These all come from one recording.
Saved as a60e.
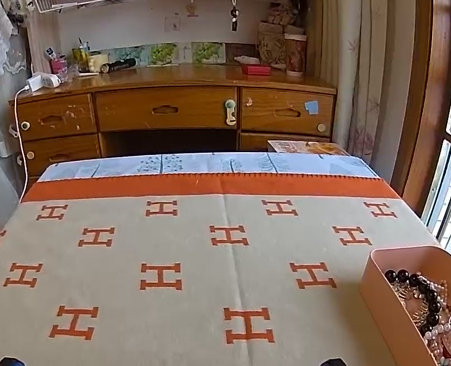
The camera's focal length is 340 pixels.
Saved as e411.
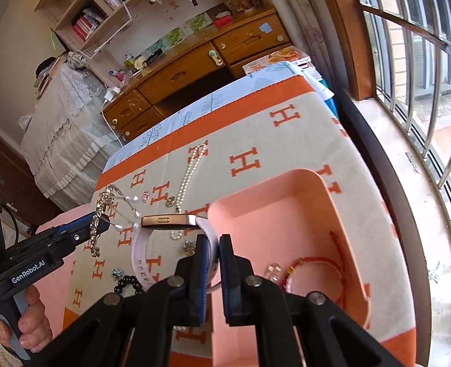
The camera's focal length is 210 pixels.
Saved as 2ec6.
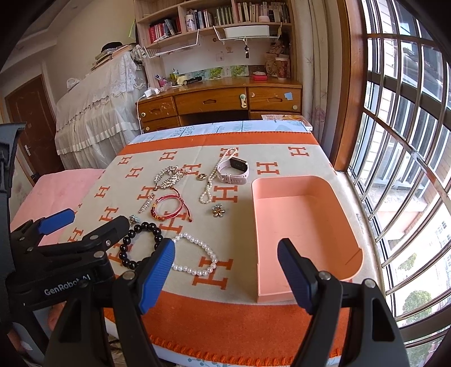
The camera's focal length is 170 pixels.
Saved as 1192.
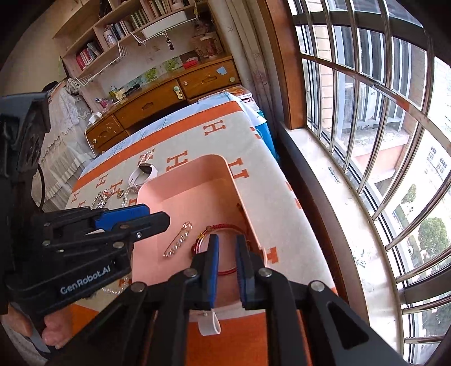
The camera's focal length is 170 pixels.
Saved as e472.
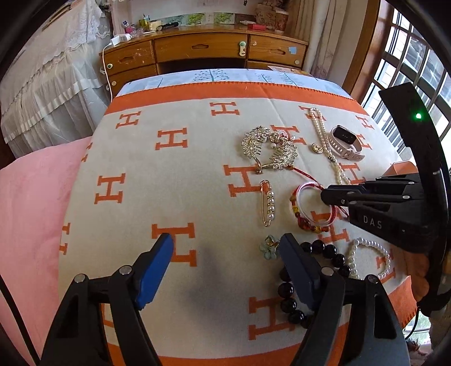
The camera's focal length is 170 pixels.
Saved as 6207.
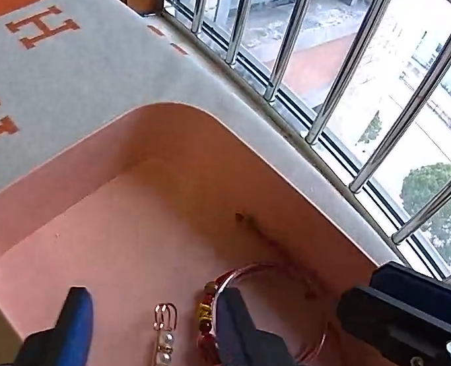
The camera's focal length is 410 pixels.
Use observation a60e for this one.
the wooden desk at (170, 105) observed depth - 115 centimeters
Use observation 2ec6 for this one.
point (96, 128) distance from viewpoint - 113 centimeters
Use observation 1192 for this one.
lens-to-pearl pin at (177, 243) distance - 20 centimeters
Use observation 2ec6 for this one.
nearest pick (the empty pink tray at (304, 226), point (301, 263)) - point (301, 263)
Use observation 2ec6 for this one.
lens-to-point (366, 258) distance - 18 centimeters
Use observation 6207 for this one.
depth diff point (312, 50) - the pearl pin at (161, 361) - 47 centimeters
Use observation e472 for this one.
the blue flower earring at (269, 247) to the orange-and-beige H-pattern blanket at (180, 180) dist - 12 centimeters
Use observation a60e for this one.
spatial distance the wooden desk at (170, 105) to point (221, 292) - 91 centimeters
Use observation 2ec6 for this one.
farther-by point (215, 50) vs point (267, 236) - 88 centimeters
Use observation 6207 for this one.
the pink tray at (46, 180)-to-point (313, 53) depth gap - 48 centimeters
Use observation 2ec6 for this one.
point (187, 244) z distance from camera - 25 centimeters
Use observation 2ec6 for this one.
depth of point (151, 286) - 7 centimeters
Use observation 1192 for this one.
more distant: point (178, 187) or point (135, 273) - point (178, 187)
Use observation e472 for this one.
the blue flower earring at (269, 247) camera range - 16 centimeters
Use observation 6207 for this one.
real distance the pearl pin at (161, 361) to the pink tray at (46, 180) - 10 centimeters
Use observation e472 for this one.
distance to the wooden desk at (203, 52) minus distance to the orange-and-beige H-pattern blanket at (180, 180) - 49 centimeters
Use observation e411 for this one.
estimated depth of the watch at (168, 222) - 12 centimeters
